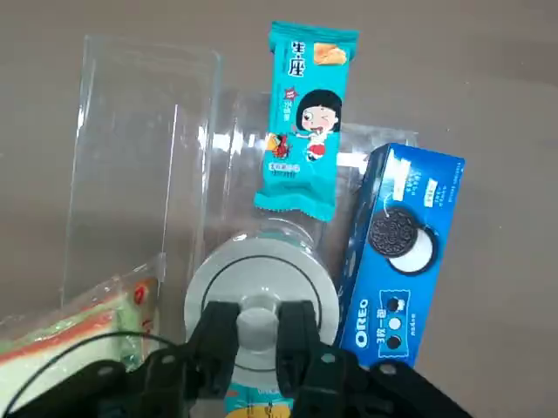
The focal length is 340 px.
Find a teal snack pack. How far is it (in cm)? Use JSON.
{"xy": [312, 58], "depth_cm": 21.1}
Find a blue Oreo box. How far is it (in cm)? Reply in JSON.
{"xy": [410, 189], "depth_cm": 25.7}
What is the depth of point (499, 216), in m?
0.34
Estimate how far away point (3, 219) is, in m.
0.33
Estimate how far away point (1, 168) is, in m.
0.33
